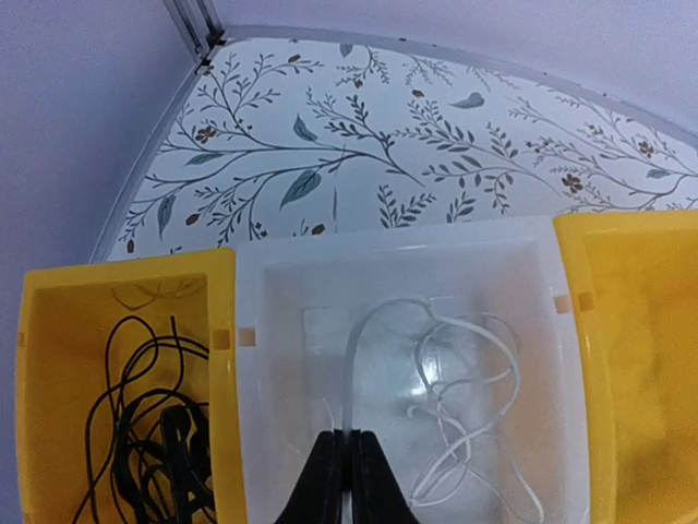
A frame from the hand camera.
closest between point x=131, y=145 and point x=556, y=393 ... point x=556, y=393
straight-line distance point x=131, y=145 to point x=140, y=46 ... 9.3 cm
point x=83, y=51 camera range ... 20.6 cm
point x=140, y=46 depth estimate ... 26.0 cm
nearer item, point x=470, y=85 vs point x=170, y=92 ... point x=470, y=85
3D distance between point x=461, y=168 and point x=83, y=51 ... 29.2 cm
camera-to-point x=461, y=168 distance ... 22.3 cm
